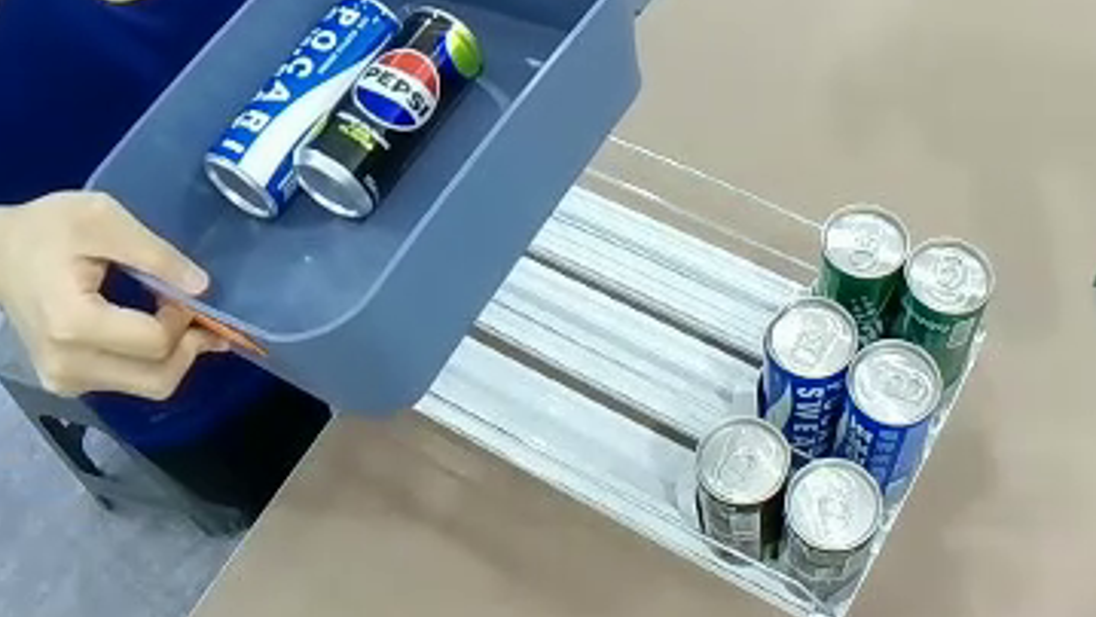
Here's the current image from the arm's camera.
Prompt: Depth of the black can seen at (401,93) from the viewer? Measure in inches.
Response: Roughly 22 in

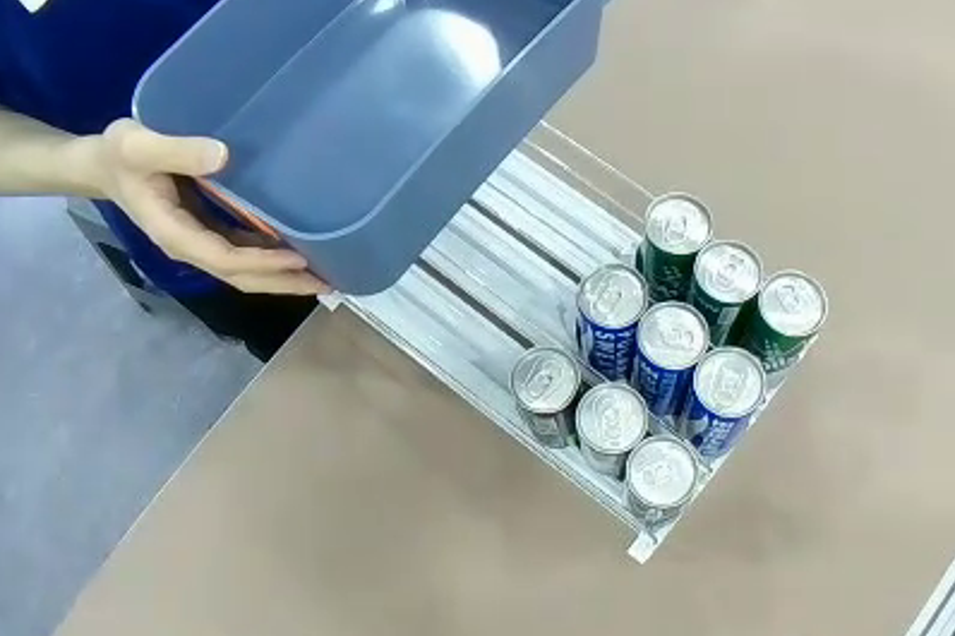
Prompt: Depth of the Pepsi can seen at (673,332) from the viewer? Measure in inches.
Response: Roughly 24 in

